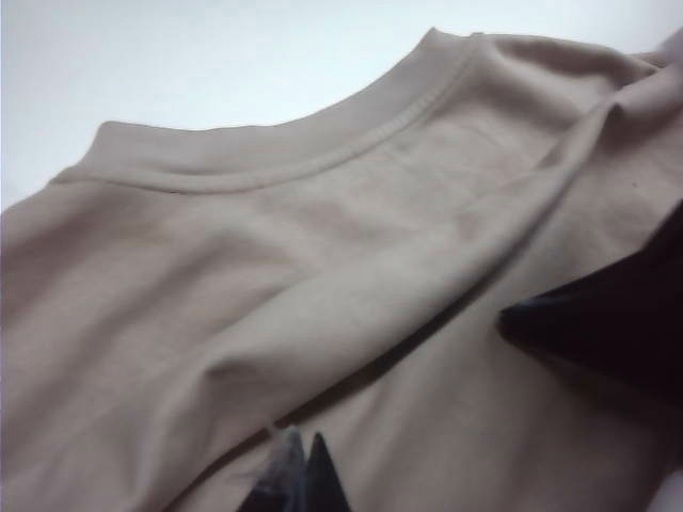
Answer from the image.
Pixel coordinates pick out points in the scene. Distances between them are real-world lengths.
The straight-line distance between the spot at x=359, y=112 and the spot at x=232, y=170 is 68 mm.
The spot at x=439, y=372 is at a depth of 188 mm.
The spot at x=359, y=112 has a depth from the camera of 227 mm.
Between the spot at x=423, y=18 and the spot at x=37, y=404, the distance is 246 mm.
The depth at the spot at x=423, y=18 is 259 mm.
